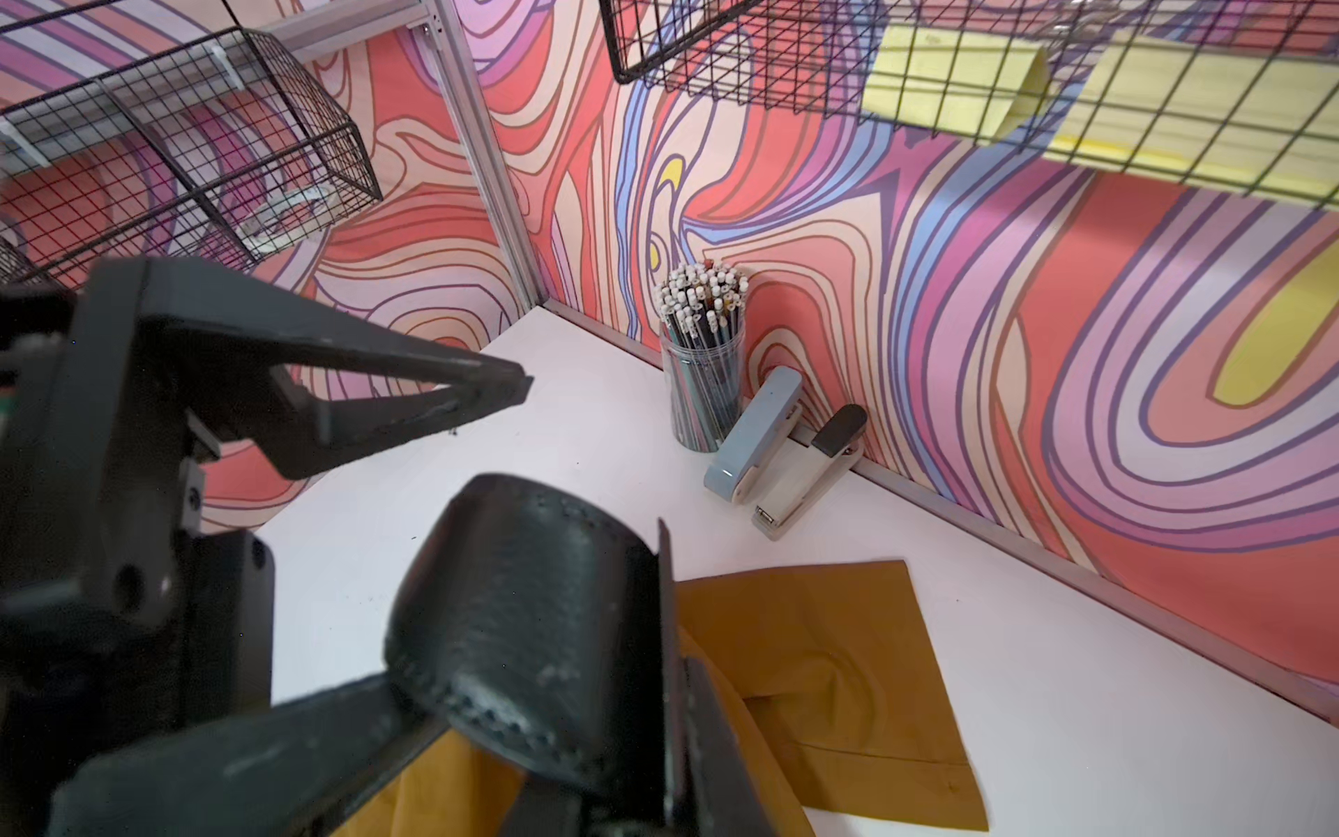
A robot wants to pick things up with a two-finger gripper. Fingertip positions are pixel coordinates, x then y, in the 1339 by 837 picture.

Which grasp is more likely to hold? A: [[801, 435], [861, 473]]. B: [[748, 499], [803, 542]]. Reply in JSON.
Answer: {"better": "A", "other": "off_balance"}

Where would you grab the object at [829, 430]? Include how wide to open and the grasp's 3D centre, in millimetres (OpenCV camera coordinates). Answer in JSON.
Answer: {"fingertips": [[780, 461], [834, 503]], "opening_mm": 68, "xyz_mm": [164, 61, 483]}

